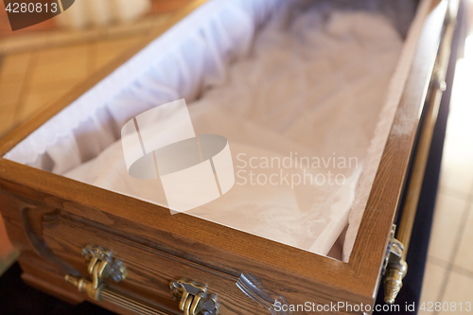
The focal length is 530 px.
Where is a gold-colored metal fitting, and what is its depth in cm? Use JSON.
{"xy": [97, 271], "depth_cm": 86.5}
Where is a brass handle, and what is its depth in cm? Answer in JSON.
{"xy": [418, 173], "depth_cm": 119.0}
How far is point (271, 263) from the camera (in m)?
0.711
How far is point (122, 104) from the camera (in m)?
1.141
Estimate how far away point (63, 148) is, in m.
1.022
